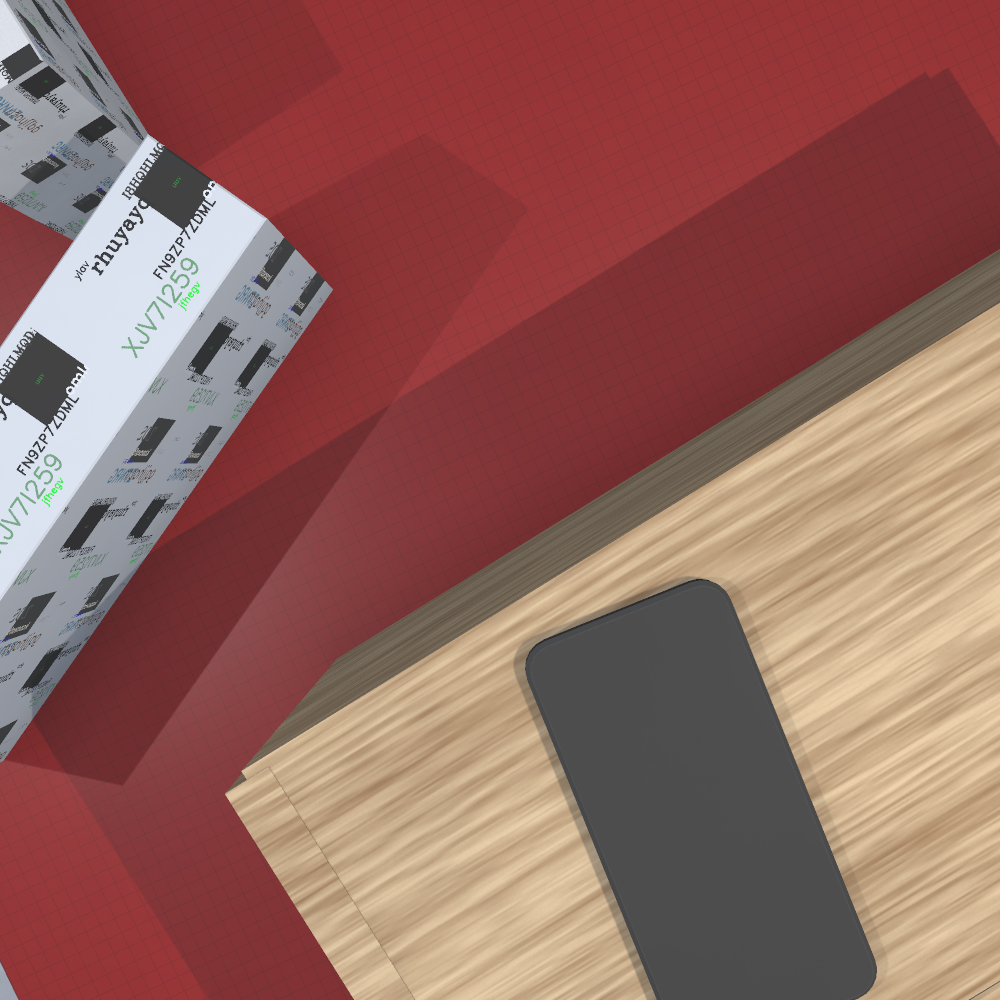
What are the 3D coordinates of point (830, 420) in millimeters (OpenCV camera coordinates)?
(109, -26, 410)

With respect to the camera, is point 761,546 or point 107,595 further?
point 107,595

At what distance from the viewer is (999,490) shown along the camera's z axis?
411 millimetres

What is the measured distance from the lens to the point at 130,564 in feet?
2.08

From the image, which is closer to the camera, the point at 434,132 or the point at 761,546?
the point at 761,546

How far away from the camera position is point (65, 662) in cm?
64.2

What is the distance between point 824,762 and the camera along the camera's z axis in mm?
413

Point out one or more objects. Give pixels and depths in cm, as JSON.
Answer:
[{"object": "phone", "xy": [698, 804], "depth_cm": 40.5}]

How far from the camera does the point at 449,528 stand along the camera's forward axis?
0.66m

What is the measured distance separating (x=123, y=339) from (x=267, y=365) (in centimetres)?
16.1

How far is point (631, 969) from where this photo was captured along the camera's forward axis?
1.362ft

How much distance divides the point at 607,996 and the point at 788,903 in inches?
2.68

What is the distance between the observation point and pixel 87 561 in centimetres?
55.1

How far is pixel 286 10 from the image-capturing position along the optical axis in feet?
2.13

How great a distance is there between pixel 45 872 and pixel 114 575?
17.3 centimetres

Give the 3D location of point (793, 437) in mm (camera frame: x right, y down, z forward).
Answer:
(97, -21, 411)

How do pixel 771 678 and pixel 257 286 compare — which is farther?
pixel 257 286

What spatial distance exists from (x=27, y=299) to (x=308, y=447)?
0.545 ft
